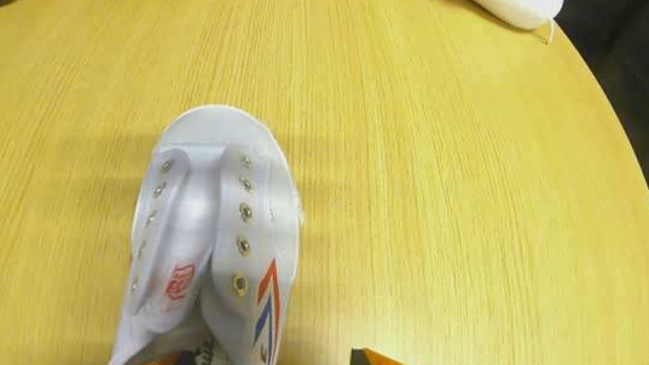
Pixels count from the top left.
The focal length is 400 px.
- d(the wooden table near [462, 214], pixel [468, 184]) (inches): 1.1
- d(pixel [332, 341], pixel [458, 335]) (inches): 3.1
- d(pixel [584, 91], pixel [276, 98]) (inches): 13.7
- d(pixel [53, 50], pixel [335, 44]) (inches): 10.4
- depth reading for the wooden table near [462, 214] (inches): 10.3
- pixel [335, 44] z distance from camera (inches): 13.0
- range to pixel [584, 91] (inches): 14.6
